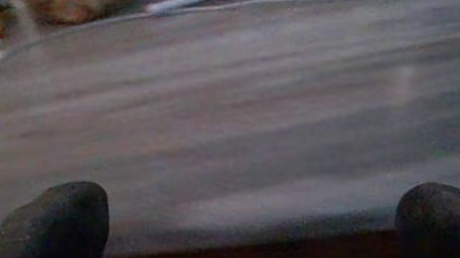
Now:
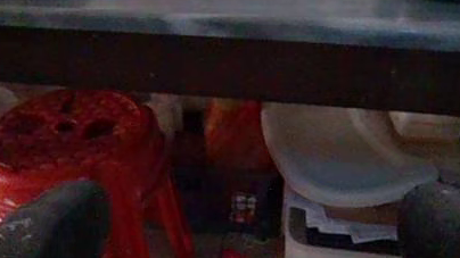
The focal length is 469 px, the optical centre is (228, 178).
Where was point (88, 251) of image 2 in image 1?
on the gripper
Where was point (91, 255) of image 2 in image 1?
on the gripper
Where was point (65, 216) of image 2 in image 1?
on the gripper
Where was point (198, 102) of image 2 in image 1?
hidden
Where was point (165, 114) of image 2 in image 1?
hidden
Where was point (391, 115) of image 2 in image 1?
hidden
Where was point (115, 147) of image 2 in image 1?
out of view
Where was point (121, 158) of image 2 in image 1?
out of view
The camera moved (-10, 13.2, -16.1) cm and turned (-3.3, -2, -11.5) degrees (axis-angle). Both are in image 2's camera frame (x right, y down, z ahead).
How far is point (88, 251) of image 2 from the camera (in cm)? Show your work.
Same point in image 1: it moves with the camera, so can't triangulate
Depth ≈ 9.0 cm
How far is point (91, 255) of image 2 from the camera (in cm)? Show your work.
Same point in image 1: it moves with the camera, so can't triangulate
Depth ≈ 9.3 cm
